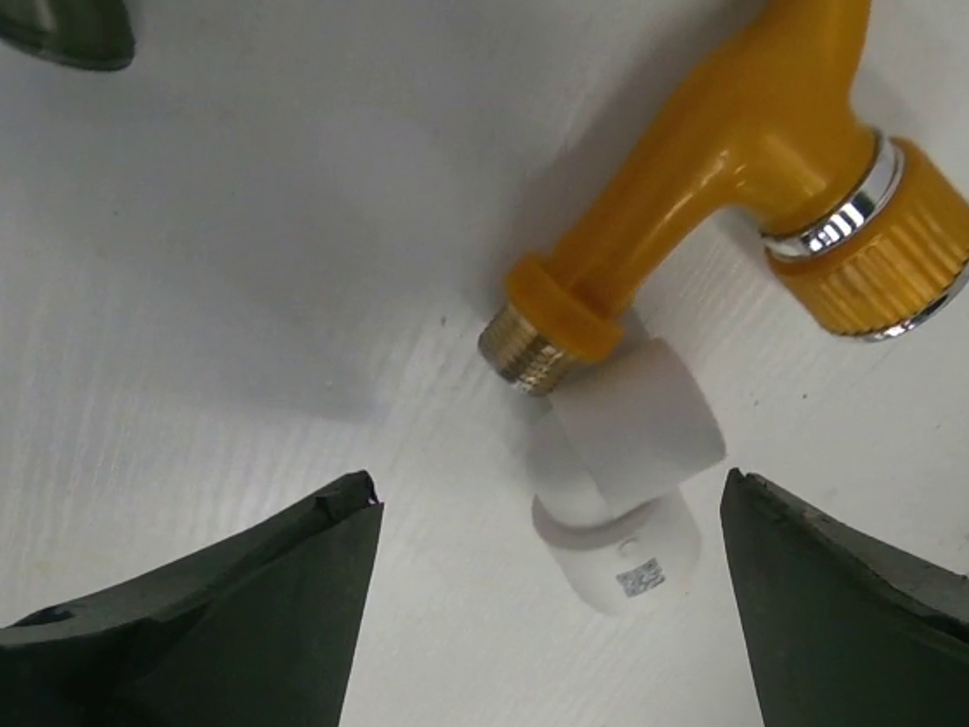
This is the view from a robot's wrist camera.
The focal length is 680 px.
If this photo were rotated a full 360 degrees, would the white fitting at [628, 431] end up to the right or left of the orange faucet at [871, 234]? left
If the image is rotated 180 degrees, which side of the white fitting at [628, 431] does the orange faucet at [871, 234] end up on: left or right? left
